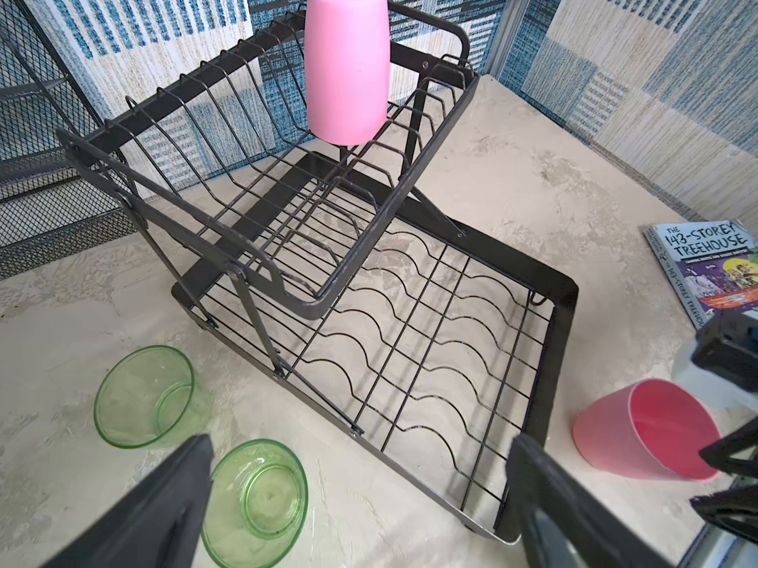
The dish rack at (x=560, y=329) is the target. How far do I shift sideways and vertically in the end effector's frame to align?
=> Move the gripper 9.8 in to the right and 6.1 in down.
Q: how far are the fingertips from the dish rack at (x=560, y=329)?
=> Around 15.6 in, I'd say.
